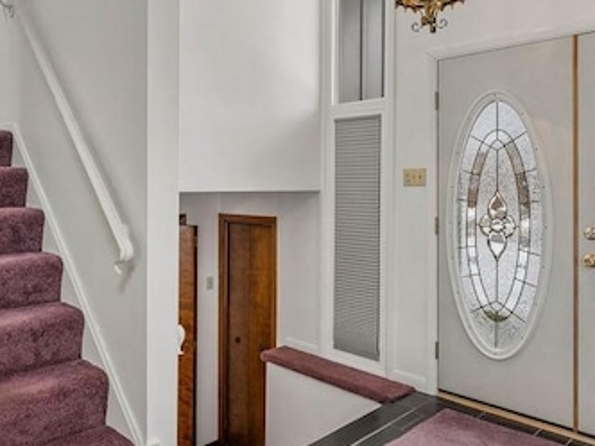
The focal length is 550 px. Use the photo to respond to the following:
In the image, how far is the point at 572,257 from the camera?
115 inches

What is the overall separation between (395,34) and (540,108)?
1.05m

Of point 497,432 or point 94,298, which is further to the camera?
point 497,432

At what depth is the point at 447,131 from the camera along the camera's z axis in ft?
10.9

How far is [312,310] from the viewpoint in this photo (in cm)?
410

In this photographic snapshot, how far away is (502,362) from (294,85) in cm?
214

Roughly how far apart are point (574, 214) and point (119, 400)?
237 cm

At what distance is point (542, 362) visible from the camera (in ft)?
10.0

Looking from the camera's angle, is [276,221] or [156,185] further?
[276,221]

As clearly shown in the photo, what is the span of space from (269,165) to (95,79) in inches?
59.6

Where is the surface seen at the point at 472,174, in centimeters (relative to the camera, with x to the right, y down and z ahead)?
(104, -29, 326)

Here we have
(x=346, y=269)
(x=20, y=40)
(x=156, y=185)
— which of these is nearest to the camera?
(x=156, y=185)

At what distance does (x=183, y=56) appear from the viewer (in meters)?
2.98

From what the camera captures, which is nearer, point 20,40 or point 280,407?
point 20,40

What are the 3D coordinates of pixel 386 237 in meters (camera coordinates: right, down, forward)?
(0.58, 0.09, 3.63)

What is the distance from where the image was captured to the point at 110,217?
194 cm

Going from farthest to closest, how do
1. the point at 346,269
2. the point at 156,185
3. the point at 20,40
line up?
the point at 346,269 > the point at 20,40 > the point at 156,185

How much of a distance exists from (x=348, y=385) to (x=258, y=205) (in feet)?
5.00

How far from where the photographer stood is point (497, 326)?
3218 mm

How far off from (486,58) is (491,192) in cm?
78

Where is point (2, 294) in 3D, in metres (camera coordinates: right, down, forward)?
(-1.16, 0.28, 2.15)

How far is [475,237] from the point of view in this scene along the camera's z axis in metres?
3.28

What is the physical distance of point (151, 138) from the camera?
188 cm
